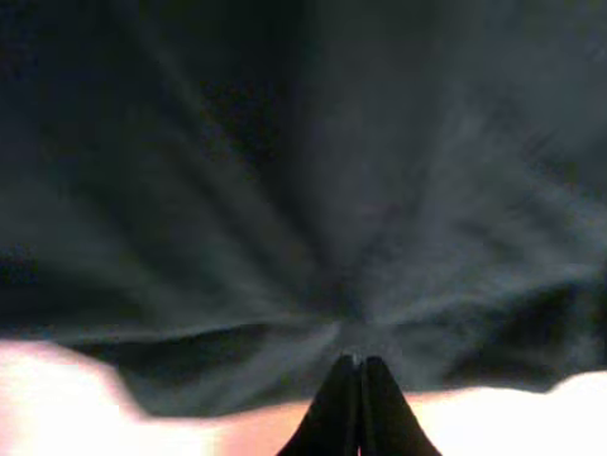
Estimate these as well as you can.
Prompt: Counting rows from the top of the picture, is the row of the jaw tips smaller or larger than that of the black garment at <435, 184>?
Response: Larger.

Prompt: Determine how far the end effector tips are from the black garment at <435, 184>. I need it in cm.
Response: 5.7 cm.

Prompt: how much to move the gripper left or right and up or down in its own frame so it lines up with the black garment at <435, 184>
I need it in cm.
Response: 2.2 cm right and 3.3 cm up.

